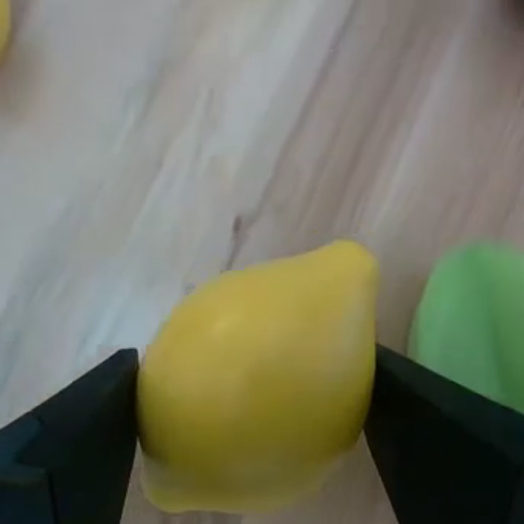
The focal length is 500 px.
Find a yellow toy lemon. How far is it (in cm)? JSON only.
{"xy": [254, 381], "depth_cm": 8.1}
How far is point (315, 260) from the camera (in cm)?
9.5
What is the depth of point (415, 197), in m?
0.148
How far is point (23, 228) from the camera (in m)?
0.153
